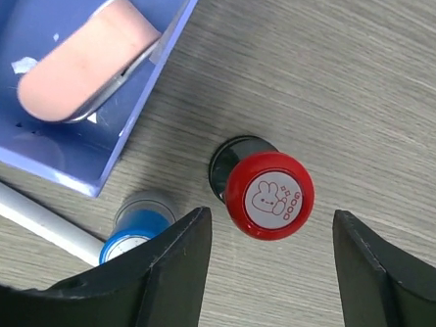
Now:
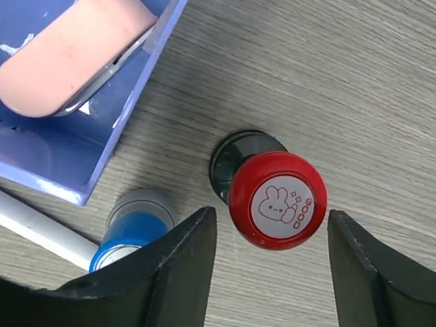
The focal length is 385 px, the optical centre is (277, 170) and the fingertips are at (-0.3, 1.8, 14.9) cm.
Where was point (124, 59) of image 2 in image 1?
[131, 71]
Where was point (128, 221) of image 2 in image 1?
[135, 217]
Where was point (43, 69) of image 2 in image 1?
[60, 78]
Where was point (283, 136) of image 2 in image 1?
[278, 142]
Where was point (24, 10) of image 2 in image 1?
[42, 28]
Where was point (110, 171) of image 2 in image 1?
[117, 174]
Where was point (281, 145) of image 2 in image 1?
[275, 148]
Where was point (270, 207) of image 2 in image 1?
[262, 200]
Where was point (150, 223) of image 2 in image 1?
[154, 219]
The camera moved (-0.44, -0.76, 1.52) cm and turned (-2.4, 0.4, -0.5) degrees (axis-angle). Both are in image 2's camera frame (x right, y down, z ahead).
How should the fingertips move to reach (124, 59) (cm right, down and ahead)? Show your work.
In image 1: (131, 71)
Lens distortion: small
Corrected for the turn = (131, 71) rotated by (2.4, -0.4, 0.5) degrees = (127, 52)
Disparity in y = 52 - 59 = -7 px, too small to triangulate
Estimated depth ~ 17.0 cm
Right of the camera = (x - centre x) * depth / focal length = (124 - 277) * 17.0 / 385 = -6.8 cm
Down from the camera = (y - centre y) * depth / focal length = (59 - 170) * 17.0 / 385 = -4.9 cm
From the fingertips = (right, down, depth) - fingertips = (-6.8, -4.9, 17.0) - (-0.3, 1.8, 14.9) = (-6.5, -6.7, 2.1) cm
If I closed now, would that point be between the fingertips? no
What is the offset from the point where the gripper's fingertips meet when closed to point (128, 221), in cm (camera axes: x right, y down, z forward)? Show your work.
In image 1: (135, 217)
Lens distortion: small
Corrected for the turn = (135, 217) rotated by (2.4, -0.4, 0.5) degrees = (132, 200)
Disparity in y = 200 - 221 = -21 px
Pixels from centre = 200 - 170 = 30 px
Depth = (focal length * move down - pixels from centre * move ahead) / disparity = (385 * (-0.76) - 30 * 1.52) / (-21) = (-292.6 - 45.6) / (-21) = -338.2 / (-21) = 16.1 cm
Right of the camera = (x - centre x) * depth / focal length = (128 - 277) * 16.1 / 385 = -6.2 cm
Down from the camera = (y - centre y) * depth / focal length = (221 - 170) * 16.1 / 385 = 2.1 cm
From the fingertips = (right, down, depth) - fingertips = (-6.2, 2.1, 16.1) - (-0.3, 1.8, 14.9) = (-5.9, 0.3, 1.2) cm
If I closed now, would that point be between the fingertips? no
